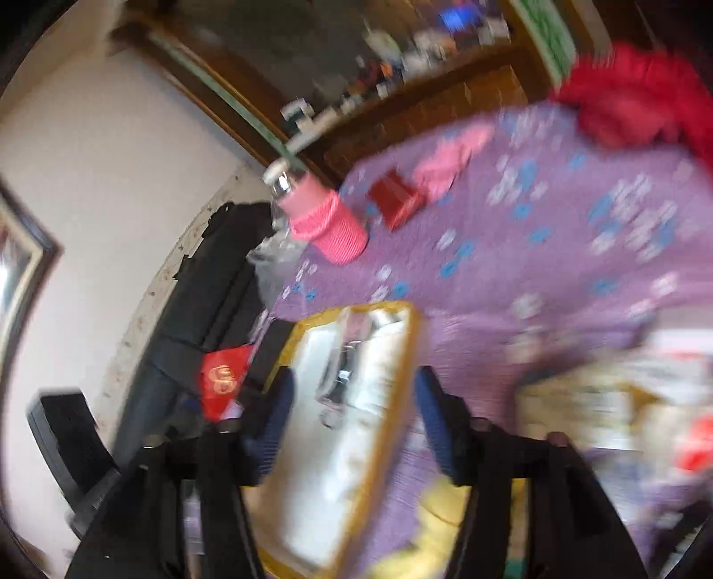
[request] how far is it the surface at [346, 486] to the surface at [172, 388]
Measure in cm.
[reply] Around 109.7 cm, point to point.
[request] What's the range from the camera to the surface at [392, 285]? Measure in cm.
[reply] The camera is 34.0 cm from the surface at [392, 285].
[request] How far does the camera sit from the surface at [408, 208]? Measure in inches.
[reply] Approximately 15.3 in.
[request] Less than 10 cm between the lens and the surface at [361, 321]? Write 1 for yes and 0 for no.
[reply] 0
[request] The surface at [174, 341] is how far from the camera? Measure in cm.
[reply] Roughly 99.3 cm from the viewpoint.
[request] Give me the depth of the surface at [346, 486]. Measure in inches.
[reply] I'd say 7.0 in.
